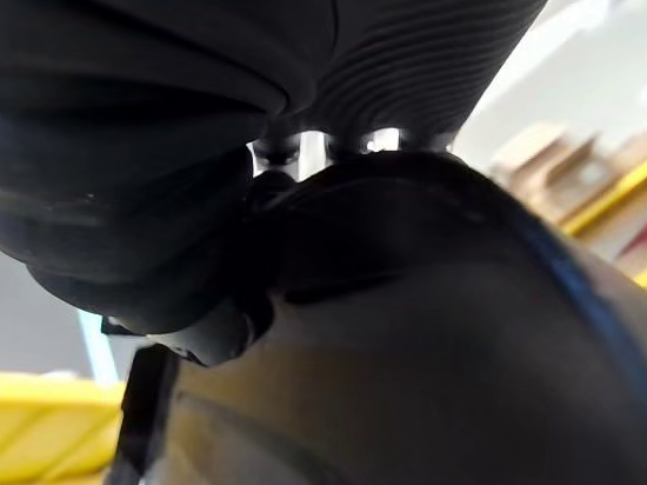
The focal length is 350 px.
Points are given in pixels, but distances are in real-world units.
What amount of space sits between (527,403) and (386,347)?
0.095ft

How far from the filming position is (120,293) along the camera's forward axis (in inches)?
2.55

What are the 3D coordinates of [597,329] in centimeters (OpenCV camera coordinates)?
(5.0, 1.6, 7.0)

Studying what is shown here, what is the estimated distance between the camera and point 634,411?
0.07m

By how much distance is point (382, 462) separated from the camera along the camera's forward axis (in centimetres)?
7.8

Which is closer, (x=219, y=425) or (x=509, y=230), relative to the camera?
(x=509, y=230)

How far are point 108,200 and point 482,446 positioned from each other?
0.269 feet

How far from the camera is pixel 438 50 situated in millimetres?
72

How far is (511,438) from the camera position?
0.234ft

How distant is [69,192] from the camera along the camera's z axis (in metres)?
0.05

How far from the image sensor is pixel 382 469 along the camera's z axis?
77mm

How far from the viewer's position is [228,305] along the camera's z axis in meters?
0.09

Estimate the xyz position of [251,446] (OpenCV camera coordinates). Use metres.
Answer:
(-0.022, 0.061, 0.103)

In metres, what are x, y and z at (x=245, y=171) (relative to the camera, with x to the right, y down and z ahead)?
(-0.016, -0.015, 0.074)

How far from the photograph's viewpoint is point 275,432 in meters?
0.10

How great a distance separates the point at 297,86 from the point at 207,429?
0.358ft

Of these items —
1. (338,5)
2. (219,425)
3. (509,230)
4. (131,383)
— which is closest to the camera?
(338,5)

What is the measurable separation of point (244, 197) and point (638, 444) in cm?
8.5

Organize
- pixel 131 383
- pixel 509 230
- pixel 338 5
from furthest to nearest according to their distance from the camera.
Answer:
pixel 131 383 → pixel 509 230 → pixel 338 5

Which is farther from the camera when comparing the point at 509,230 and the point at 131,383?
the point at 131,383

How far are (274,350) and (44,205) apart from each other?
0.07 m

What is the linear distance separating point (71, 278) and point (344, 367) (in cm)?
6.3

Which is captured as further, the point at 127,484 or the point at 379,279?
the point at 127,484
